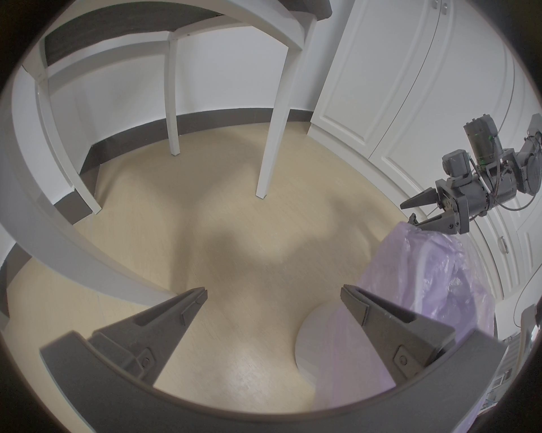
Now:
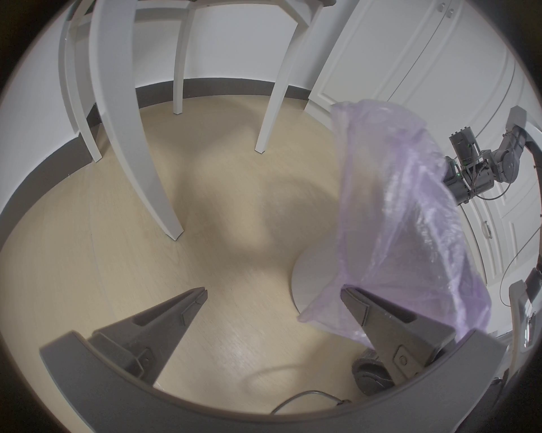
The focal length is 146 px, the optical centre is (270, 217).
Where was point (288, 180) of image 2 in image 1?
[293, 229]
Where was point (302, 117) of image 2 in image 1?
[305, 141]
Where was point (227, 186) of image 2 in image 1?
[227, 245]
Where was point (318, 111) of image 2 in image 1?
[322, 134]
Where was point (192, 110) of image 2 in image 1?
[190, 148]
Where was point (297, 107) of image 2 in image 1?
[300, 131]
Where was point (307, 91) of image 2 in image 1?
[310, 113]
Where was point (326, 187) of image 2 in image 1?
[335, 229]
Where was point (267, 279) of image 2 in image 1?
[270, 347]
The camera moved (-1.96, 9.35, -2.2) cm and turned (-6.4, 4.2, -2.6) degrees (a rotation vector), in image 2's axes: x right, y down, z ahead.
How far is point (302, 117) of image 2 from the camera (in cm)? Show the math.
Same point in image 1: (305, 141)
Lens distortion: too large to triangulate
Depth ≈ 71.2 cm
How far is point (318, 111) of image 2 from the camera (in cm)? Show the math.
Same point in image 1: (322, 134)
Lens distortion: too large to triangulate
Depth ≈ 73.3 cm
